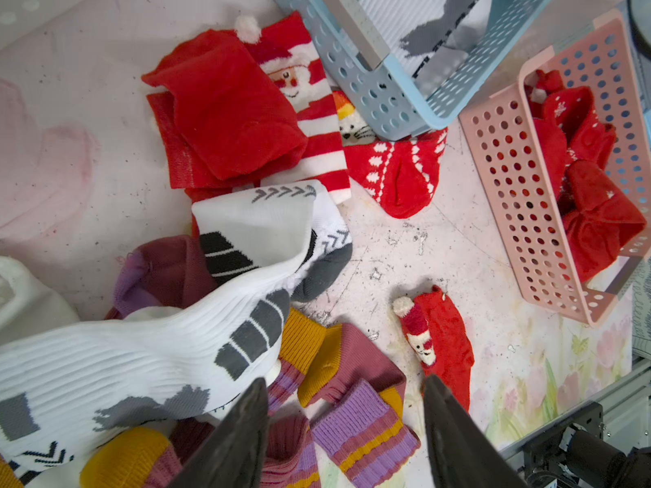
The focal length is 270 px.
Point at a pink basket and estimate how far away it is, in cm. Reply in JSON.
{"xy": [594, 63], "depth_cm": 35.2}
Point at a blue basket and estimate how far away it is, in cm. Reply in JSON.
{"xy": [399, 114], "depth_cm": 22.8}
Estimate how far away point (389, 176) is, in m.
0.274
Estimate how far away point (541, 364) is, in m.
0.419
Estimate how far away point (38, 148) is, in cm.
18.2
